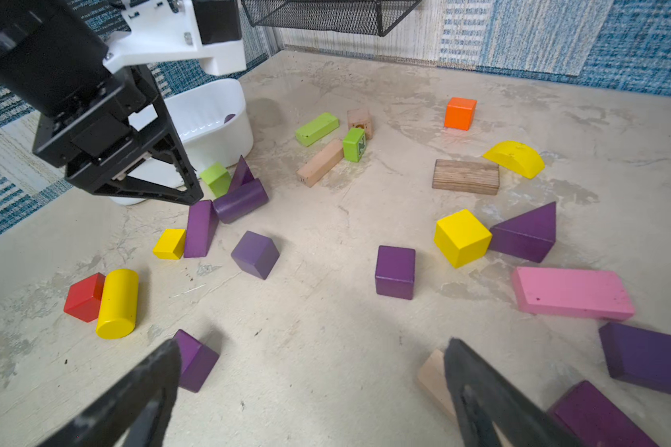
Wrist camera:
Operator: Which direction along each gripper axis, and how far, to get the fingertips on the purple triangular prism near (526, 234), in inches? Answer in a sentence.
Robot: It's 6.4 in to the right, 0.9 in down and 4.6 in forward.
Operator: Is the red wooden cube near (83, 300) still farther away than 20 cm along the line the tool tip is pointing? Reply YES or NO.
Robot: NO
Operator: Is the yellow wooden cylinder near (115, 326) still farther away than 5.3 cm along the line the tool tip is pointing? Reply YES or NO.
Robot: YES
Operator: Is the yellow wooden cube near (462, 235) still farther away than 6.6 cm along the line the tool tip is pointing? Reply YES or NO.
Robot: YES
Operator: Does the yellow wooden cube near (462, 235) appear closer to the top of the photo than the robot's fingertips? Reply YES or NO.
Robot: YES.
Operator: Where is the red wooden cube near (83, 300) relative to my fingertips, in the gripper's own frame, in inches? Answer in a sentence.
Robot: Shift 9.0 in to the left, 4.2 in down and 5.2 in forward.
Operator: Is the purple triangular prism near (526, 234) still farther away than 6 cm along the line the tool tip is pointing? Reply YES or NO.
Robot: YES
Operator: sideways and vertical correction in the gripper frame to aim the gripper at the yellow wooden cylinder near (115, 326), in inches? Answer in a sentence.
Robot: The gripper should go 7.3 in to the left and 4.6 in down.
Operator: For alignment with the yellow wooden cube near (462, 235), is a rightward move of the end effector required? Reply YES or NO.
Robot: YES
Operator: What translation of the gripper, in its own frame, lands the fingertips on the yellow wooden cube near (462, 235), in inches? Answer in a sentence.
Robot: Go 4.7 in to the right, 1.2 in down and 4.9 in forward.
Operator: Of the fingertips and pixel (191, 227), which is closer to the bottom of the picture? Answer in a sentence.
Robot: The fingertips are closer to the bottom edge than pixel (191, 227).
